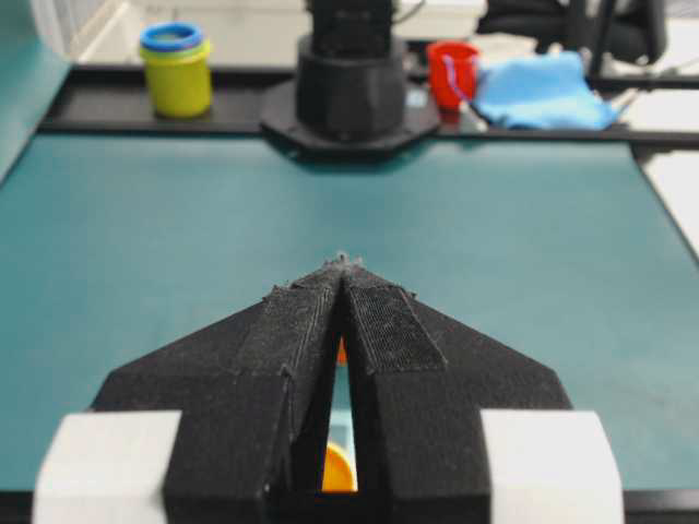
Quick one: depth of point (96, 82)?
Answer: 28.4in
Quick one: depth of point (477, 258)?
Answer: 19.4in
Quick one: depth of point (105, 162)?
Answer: 23.3in
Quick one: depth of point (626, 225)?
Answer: 21.1in
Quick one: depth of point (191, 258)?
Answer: 19.0in
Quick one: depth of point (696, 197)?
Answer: 22.7in
